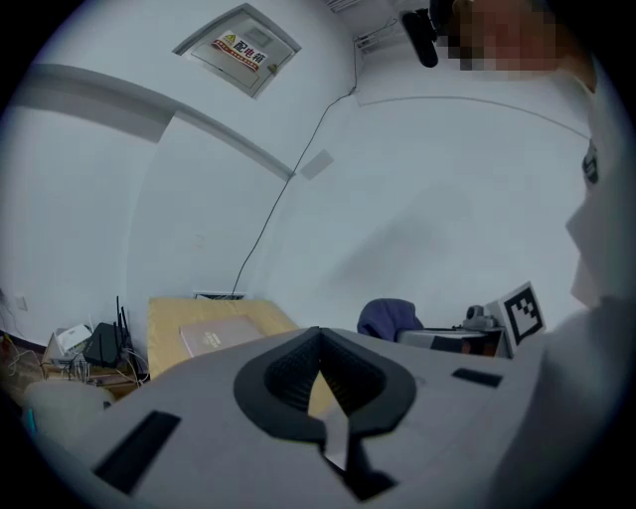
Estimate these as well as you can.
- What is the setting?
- It is an indoor room with plain white walls.
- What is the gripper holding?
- Nothing clearly visible
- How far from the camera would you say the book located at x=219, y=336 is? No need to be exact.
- That's 40cm.
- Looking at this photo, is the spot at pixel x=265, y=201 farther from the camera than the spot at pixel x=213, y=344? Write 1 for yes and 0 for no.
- 1
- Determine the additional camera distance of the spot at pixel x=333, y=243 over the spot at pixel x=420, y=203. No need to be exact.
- Something like 20cm.
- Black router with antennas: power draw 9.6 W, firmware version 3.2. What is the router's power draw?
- 9.6 W
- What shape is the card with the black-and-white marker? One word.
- Square
